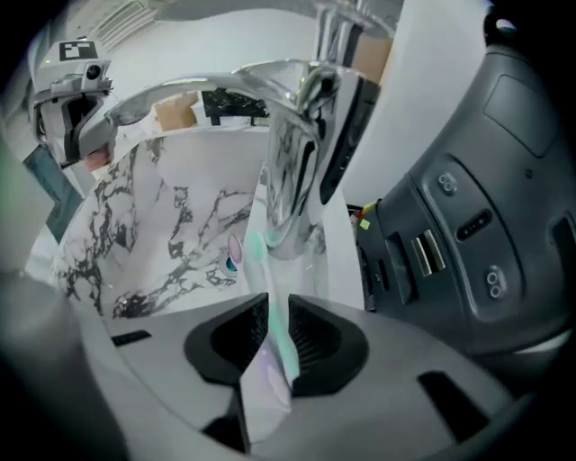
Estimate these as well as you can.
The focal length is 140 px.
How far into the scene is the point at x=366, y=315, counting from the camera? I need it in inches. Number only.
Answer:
2.4
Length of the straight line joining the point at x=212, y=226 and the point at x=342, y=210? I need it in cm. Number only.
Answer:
27.5
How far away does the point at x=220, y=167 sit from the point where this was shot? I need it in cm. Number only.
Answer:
29.3
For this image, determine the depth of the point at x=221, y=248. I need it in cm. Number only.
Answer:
27.6
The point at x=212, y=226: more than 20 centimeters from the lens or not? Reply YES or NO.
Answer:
YES
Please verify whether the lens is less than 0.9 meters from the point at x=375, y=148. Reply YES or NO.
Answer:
YES
